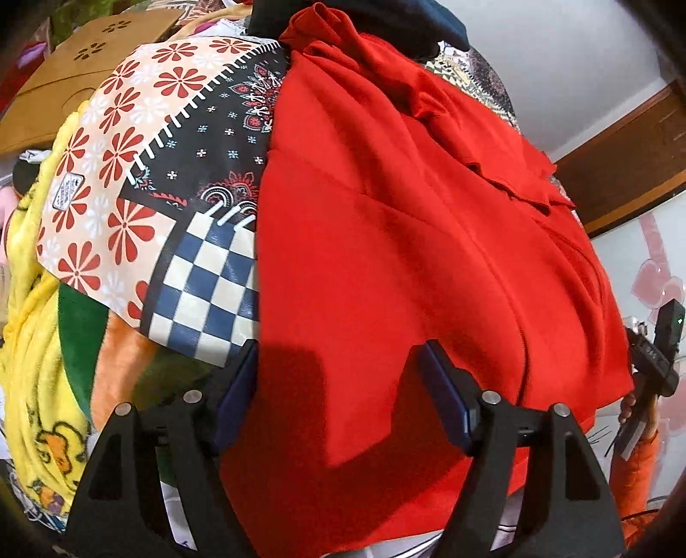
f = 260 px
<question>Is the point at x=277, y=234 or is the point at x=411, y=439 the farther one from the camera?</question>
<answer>point at x=277, y=234</answer>
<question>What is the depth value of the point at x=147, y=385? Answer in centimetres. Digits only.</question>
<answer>9.0</answer>
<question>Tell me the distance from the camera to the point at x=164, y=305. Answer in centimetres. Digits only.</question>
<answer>9.9</answer>
